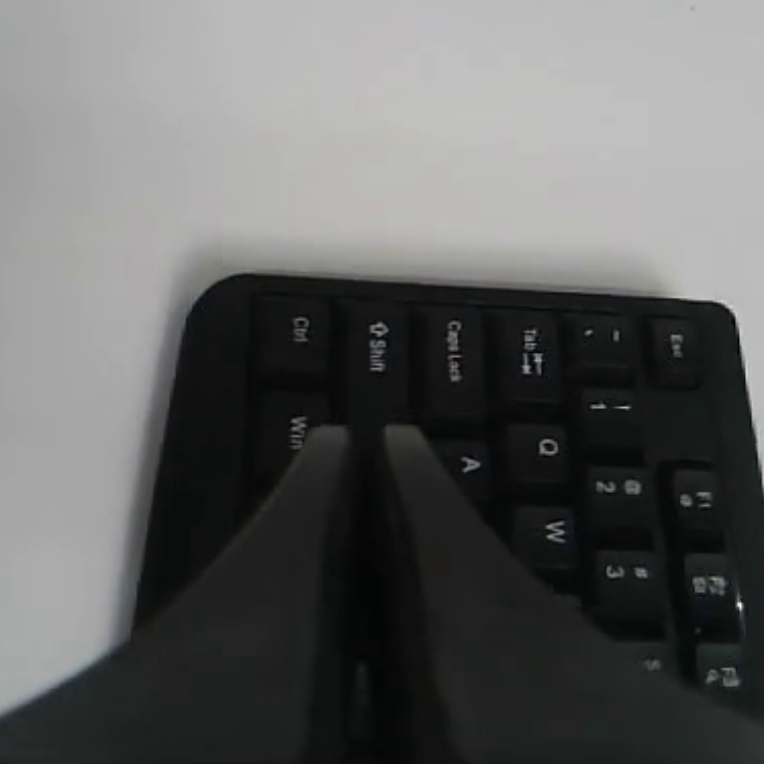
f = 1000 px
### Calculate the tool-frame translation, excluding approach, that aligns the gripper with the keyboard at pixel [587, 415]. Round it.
6 centimetres right and 4 centimetres down.

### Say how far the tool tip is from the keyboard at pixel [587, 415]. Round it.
Approximately 13 centimetres.

